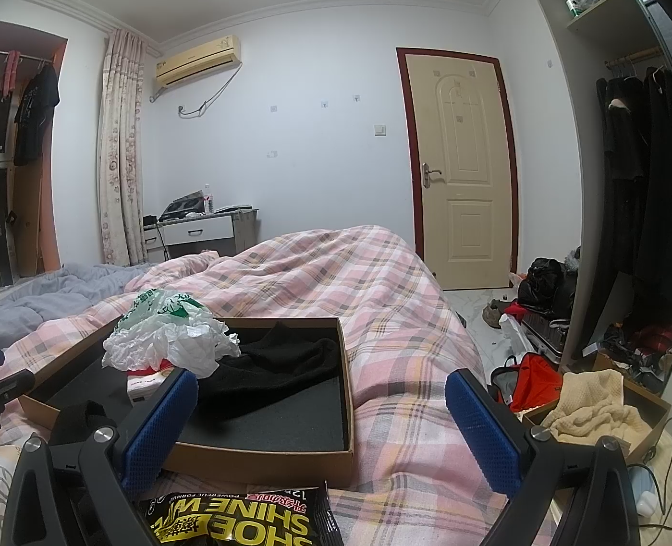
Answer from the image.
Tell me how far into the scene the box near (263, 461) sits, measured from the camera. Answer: approx. 0.14 m
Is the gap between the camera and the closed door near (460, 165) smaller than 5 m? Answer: yep
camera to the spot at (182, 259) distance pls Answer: approx. 0.72 m
